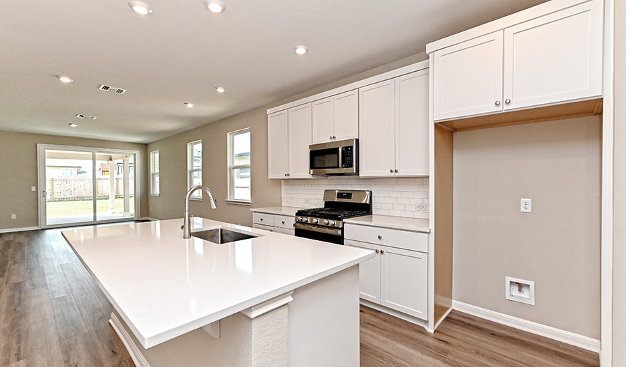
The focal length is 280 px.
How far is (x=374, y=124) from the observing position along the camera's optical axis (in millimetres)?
2877

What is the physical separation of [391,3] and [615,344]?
2.35m

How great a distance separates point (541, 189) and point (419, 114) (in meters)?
1.11

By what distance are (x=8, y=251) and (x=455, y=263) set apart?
703 centimetres

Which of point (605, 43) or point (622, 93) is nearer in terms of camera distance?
point (622, 93)

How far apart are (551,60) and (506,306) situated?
6.29 feet

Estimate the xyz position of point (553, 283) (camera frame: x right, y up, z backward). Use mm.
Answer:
(1843, -763, -2172)

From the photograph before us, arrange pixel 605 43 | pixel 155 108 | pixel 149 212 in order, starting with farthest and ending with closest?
pixel 149 212 → pixel 155 108 → pixel 605 43

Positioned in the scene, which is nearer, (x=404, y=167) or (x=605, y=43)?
(x=605, y=43)

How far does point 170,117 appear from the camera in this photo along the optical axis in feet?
18.3

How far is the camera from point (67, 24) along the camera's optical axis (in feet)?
7.56

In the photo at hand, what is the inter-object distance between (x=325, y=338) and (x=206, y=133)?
5.64 meters

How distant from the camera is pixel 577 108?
1.89 metres

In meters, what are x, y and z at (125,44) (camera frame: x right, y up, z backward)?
(-1.77, 1.31, -2.67)

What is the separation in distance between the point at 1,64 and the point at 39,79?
448mm

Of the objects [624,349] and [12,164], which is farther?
[12,164]

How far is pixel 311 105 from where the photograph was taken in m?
3.52

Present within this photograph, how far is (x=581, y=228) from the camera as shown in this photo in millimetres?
2051

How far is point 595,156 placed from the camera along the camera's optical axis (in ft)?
6.50

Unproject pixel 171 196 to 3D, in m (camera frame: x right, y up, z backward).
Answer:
(-3.80, -0.34, -7.59)

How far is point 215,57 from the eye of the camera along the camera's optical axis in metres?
2.95

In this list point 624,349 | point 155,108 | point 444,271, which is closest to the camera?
point 624,349

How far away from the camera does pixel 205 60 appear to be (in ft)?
9.96
